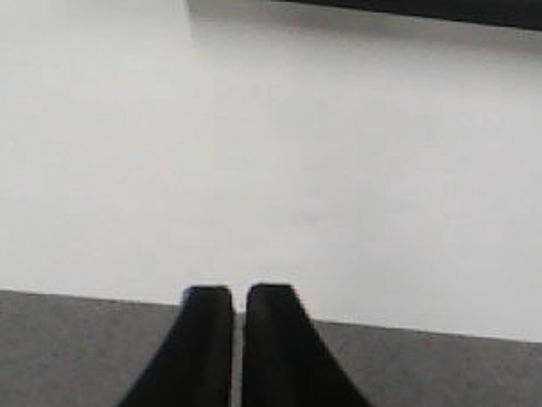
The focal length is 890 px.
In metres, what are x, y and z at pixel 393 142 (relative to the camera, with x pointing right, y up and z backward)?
(0.087, 0.044, -0.632)

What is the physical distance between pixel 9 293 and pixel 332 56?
32.5 centimetres

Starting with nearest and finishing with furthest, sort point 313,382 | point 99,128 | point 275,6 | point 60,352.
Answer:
point 313,382
point 275,6
point 99,128
point 60,352

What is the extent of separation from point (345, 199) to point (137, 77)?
7.06 inches

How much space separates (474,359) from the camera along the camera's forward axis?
2.360 feet

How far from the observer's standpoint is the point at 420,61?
23.45 inches

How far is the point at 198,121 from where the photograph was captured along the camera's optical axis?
0.619 m

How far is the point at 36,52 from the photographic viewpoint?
0.585 meters

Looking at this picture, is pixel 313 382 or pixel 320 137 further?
pixel 320 137

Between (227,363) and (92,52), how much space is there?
20.27 inches

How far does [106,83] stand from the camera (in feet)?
1.967

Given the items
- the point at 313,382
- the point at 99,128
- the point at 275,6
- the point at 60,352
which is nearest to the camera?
the point at 313,382

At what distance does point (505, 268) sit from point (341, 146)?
17.3 cm

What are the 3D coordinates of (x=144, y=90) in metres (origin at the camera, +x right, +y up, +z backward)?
(-0.086, 0.078, -0.604)

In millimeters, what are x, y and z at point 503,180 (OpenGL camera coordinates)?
(169, 18, -654)

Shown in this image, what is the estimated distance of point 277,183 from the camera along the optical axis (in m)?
0.652

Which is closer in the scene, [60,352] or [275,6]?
[275,6]

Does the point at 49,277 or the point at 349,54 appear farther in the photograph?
the point at 49,277

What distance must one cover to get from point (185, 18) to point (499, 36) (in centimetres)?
20.7

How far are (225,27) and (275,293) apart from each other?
1.585 ft

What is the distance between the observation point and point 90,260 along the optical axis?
697mm

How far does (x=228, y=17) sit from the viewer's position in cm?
57.3

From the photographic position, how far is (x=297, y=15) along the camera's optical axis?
574 millimetres
